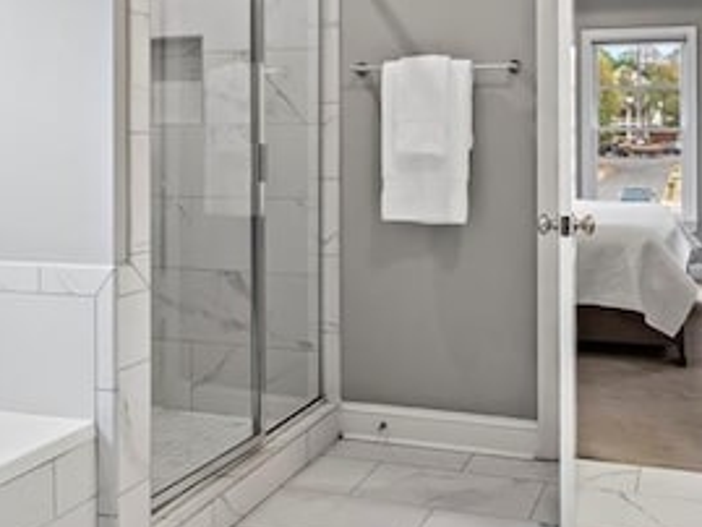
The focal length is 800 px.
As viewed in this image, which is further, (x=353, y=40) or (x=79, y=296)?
(x=353, y=40)

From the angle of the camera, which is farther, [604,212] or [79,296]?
[604,212]

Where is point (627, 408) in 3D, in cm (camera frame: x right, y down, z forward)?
(121, 63, 342)

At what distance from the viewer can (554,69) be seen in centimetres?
270

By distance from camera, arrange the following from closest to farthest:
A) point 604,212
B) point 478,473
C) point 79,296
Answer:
1. point 79,296
2. point 478,473
3. point 604,212

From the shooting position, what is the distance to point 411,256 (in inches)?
120

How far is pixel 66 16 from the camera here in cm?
197

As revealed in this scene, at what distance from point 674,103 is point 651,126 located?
0.97 ft

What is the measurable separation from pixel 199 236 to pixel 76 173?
38.4 inches

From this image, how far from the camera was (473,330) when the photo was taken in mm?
2980

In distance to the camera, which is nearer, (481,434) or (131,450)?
(131,450)

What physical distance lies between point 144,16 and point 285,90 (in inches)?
40.8

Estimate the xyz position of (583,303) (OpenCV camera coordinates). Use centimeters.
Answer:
(126, 22, 424)

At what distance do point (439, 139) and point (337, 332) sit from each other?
0.88 meters

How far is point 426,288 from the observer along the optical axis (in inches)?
119

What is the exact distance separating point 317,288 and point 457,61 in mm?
1032

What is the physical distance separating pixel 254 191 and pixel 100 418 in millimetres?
1148

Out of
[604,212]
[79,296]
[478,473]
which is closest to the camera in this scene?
[79,296]

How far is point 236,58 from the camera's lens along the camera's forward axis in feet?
9.50

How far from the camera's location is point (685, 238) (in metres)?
4.65

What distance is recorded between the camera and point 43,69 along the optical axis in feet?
6.62

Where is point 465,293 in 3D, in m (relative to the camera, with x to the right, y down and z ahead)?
(0.44, 0.11, 2.97)

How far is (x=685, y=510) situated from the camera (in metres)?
2.45
